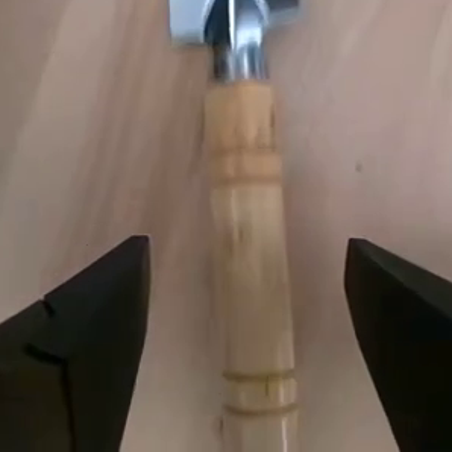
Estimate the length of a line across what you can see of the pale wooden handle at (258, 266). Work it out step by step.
Real size: about 1.6 cm
Endpoints: (216, 269), (287, 265)
Size in pixels = sqrt((287 - 216)^2 + (269 - 265)^2) = 71 px
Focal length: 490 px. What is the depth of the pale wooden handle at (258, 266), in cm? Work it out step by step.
Depth = focal length * real size / size in pixels = 490 * 1.6 / 71 = 11.0 cm
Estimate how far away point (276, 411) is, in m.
0.105
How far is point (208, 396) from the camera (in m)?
0.125
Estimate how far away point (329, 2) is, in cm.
12.7
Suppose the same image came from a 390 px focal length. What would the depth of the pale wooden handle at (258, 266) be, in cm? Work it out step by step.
Depth = focal length * real size / size in pixels = 390 * 1.6 / 71 = 8.8 cm
